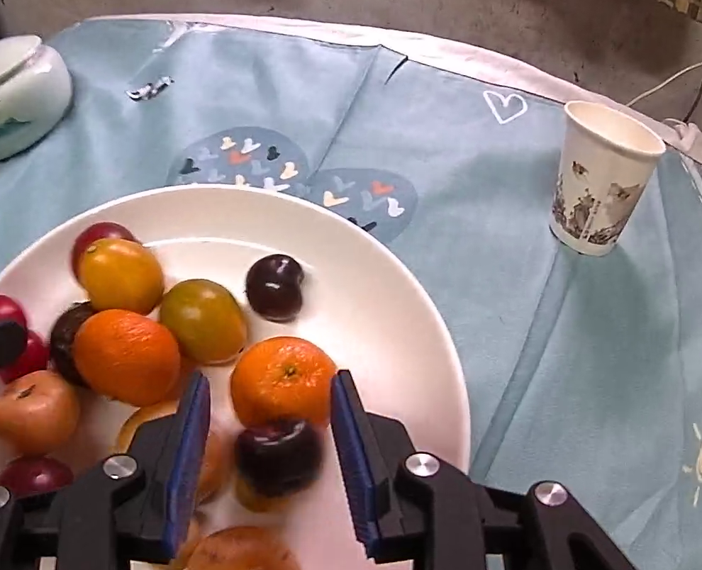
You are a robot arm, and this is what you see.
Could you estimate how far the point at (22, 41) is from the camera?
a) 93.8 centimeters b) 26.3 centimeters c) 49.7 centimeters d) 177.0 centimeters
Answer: b
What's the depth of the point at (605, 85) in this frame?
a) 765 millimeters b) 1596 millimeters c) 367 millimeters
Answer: a
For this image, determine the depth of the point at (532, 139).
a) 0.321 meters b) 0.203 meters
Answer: a
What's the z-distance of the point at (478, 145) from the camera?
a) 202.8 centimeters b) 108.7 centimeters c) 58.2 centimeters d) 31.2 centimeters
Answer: d
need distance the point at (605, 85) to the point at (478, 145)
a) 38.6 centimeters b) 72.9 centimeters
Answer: b
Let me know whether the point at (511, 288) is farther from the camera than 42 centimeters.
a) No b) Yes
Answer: a
